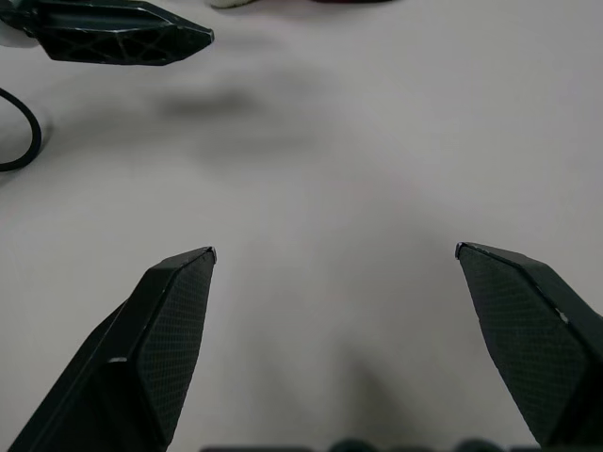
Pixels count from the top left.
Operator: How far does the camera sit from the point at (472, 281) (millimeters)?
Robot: Its depth is about 97 mm.
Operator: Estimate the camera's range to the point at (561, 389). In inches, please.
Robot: I'd say 2.5 in.
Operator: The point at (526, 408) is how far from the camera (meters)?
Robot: That's 0.072 m.
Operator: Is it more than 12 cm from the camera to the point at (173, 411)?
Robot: No.
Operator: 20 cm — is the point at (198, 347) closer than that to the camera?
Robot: Yes.
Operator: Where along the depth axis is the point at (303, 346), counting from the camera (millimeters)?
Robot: The point at (303, 346) sits about 152 mm away.
